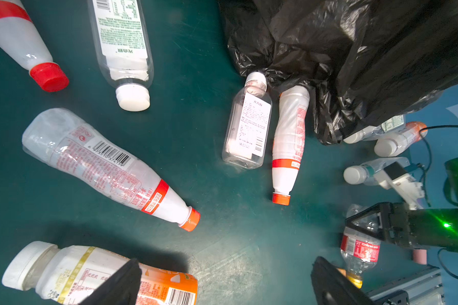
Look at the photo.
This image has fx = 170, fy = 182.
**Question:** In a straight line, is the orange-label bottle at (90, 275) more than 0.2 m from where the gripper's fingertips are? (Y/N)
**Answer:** N.

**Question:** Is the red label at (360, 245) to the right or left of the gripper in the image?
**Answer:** Right.

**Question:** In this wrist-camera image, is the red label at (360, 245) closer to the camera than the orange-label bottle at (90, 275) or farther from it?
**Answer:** Farther.

